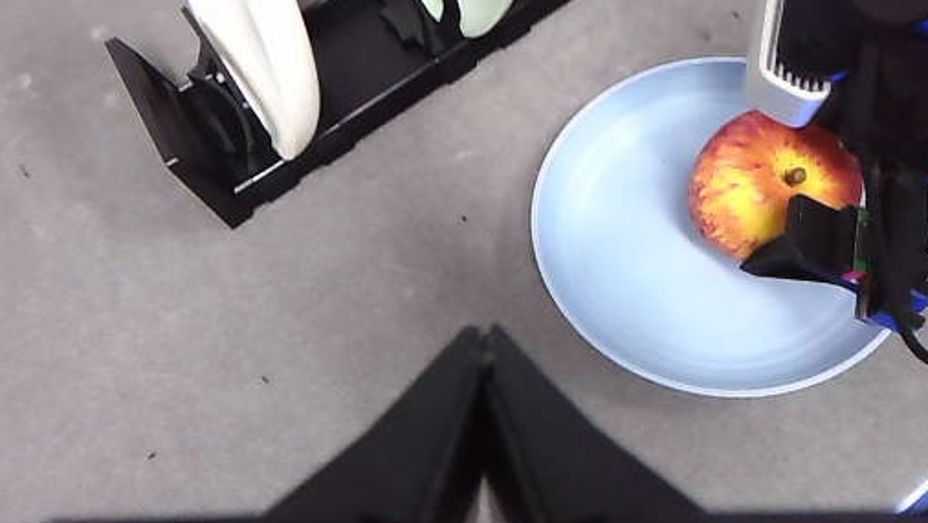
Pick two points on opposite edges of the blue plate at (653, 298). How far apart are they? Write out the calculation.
Physical size ≈ 18.6 cm
Edge pixels: (602, 95), (762, 394)
Size in the image = √((762 - 602)² + (394 - 95)²) = 339 px
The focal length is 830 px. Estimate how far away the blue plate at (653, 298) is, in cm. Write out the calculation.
Distance from the camera = focal length × physical size / size in the image = 830 × 18.6 / 339 = 45.5 cm
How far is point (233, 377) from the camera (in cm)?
47.6
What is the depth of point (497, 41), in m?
0.544
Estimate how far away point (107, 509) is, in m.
0.453
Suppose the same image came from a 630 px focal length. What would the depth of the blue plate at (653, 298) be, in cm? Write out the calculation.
Distance from the camera = focal length × physical size / size in the image = 630 × 18.6 / 339 = 34.6 cm
